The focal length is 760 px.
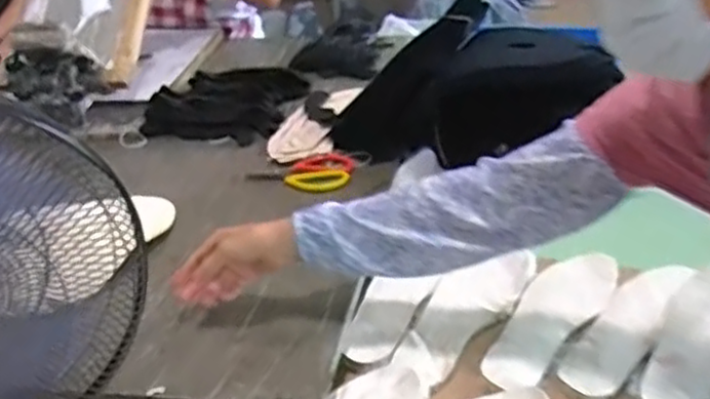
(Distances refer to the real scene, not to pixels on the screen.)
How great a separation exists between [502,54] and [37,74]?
0.878 m

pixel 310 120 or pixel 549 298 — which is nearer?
pixel 549 298

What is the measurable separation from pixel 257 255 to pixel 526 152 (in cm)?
32.6

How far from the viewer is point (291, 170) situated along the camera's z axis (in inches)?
48.55

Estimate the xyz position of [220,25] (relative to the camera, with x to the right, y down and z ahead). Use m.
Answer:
(-0.327, -0.423, 1.867)

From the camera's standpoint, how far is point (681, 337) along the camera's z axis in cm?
85.1

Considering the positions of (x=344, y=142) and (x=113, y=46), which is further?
(x=113, y=46)

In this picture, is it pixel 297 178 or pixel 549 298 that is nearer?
pixel 549 298

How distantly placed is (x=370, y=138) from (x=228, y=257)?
43.9 centimetres

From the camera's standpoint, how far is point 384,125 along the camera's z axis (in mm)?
1243

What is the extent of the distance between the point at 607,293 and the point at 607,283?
0.017 meters

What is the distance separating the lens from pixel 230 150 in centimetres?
133.9

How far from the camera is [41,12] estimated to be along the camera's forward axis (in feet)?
5.334

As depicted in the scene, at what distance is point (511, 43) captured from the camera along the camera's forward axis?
3.952 ft

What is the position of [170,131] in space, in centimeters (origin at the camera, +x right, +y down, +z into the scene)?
(-33.6, -12.3, 140.0)

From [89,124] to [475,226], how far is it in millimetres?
922

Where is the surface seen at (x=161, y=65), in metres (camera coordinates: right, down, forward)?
(-0.414, -0.288, 1.648)

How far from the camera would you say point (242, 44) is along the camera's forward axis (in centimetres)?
189.6

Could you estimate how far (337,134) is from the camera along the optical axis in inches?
50.57

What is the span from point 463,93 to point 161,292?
1.889ft

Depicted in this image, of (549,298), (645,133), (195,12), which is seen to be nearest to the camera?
(645,133)

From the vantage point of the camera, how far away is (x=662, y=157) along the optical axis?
700 mm

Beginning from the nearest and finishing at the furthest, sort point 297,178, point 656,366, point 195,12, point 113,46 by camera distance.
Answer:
point 656,366
point 297,178
point 113,46
point 195,12
